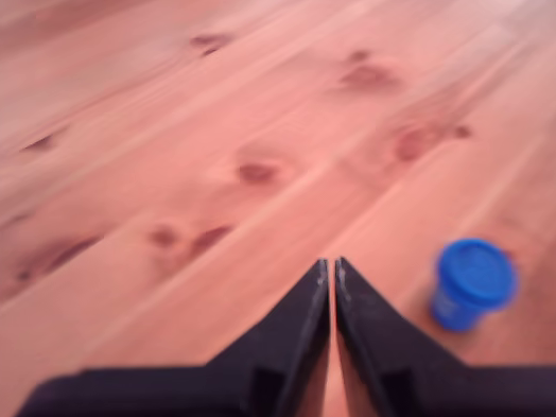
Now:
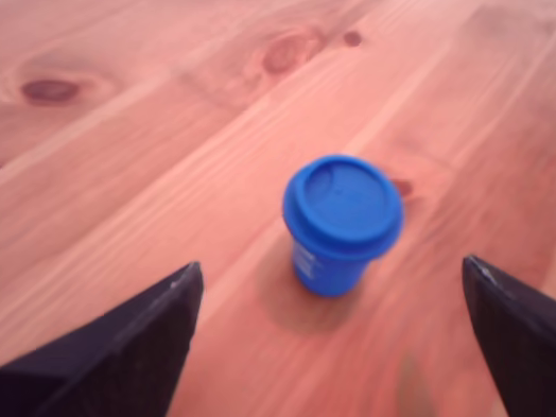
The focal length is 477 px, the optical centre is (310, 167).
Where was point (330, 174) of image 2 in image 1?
[467, 253]
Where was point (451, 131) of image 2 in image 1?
[543, 212]
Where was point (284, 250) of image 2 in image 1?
[423, 298]
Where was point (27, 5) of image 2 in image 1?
[229, 105]
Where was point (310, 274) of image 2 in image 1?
[449, 316]
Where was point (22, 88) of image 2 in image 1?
[236, 171]
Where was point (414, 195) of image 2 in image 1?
[515, 262]
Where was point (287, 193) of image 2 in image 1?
[437, 263]
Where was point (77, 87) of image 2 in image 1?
[272, 171]
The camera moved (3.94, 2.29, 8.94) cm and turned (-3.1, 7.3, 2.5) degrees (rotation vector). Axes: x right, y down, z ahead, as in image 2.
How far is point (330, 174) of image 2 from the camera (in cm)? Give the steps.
Match in image 1: (467, 253)
Lens distortion: small
Corrected for the turn = (467, 253) rotated by (3.1, -7.3, -2.5) degrees = (404, 219)
Shift in x = 404 − 330 = 74 px
Pixels from centre = 404 − 310 = 94 px
Depth = (focal length × move right − pixels from centre × move ahead) ÷ shift = (477 × 3.94 − 94 × 8.94) ÷ 74 = (1879.38 − 840.36) ÷ 74 = 1039.02 ÷ 74 = 14.0 cm
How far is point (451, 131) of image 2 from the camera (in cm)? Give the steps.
Match in image 1: (543, 212)
Lens distortion: small
Corrected for the turn = (543, 212) rotated by (3.1, -7.3, -2.5) degrees = (472, 176)
Shift in y = 176 − 131 = 45 px
Pixels from centre = 176 − 167 = 9 px
Depth = (focal length × move down − pixels from centre × move ahead) ÷ shift = (477 × 2.29 − 9 × 8.94) ÷ 45 = (1092.33 − 80.46) ÷ 45 = 1011.87 ÷ 45 = 22.5 cm
